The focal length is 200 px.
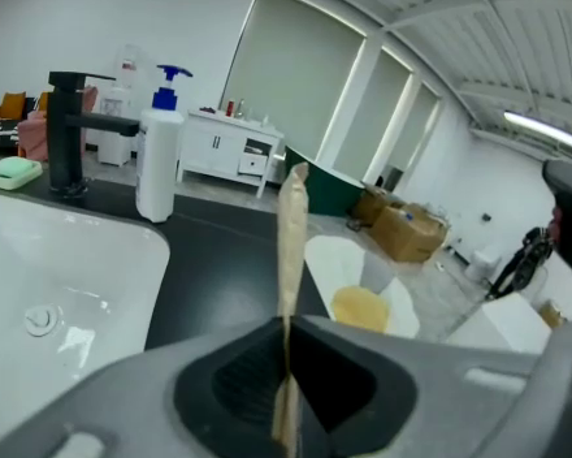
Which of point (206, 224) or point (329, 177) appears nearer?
point (206, 224)

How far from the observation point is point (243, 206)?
1.983 metres

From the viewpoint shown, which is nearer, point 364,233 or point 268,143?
point 268,143

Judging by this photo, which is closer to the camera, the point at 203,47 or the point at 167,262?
the point at 167,262

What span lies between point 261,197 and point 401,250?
175.8 centimetres

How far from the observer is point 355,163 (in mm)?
3008

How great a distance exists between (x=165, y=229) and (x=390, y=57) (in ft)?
11.801

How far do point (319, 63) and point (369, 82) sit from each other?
2.701 ft

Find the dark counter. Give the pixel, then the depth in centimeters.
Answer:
(206, 269), 21.6 centimeters

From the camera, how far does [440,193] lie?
12.372 feet

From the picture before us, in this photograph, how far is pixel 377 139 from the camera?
2.864 m

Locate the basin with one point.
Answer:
(12, 280)

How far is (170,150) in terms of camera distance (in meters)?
0.202

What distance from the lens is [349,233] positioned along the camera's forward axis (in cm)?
235.2

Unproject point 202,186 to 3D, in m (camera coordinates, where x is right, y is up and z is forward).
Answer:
(-0.914, 0.460, 2.008)

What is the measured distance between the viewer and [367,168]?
3.122m

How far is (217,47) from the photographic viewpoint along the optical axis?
1650 millimetres

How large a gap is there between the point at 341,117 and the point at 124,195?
2841mm

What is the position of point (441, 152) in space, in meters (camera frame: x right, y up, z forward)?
(3.094, 1.481, 3.167)
